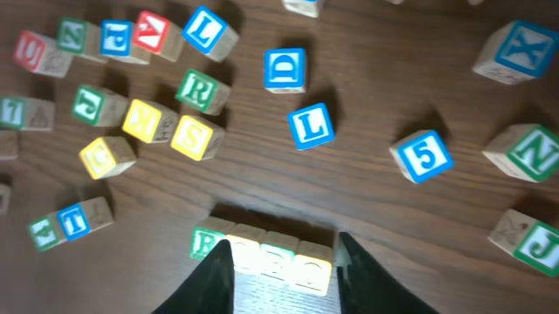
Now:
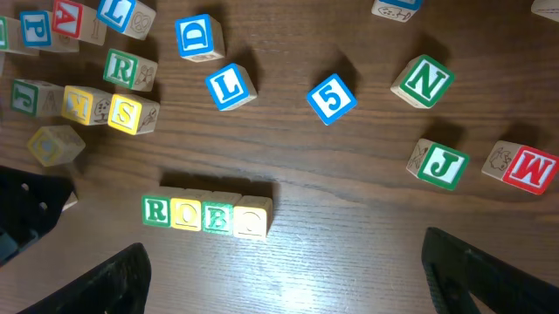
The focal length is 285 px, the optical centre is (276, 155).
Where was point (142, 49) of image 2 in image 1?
[218, 72]
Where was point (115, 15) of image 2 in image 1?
[202, 35]
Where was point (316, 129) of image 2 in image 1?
[394, 182]
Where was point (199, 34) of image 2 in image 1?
[290, 67]
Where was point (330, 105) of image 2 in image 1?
[423, 163]
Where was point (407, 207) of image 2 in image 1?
[484, 281]
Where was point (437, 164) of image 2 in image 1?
[537, 244]
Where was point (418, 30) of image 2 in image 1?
[524, 95]
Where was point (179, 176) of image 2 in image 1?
[232, 209]
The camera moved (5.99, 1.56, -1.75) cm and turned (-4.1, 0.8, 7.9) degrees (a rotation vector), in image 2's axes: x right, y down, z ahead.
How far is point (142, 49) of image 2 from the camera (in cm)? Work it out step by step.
Match in image 1: (218, 72)
Lens distortion: small
Without the rotation = (218, 72) rotated by (4.1, -0.8, -7.9) degrees = (200, 58)
Parallax in x = 200 − 142 = 58 px
Pixels from centre = 200 − 276 = -76 px
Depth = (focal length × move right − pixels from centre × move ahead) ÷ parallax = (285 × 5.99 − (-76) × (-1.75)) ÷ 58 = (1707.15 − 133) ÷ 58 = 1574.15 ÷ 58 = 27.1 cm
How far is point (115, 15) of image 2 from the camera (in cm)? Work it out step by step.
Match in image 1: (202, 35)
Lens distortion: small
Without the rotation = (202, 35) rotated by (4.1, -0.8, -7.9) degrees = (177, 22)
Parallax in x = 177 − 115 = 62 px
Pixels from centre = 177 − 276 = -99 px
Depth = (focal length × move right − pixels from centre × move ahead) ÷ parallax = (285 × 5.99 − (-99) × (-1.75)) ÷ 62 = (1707.15 − 173.25) ÷ 62 = 1533.9 ÷ 62 = 24.7 cm
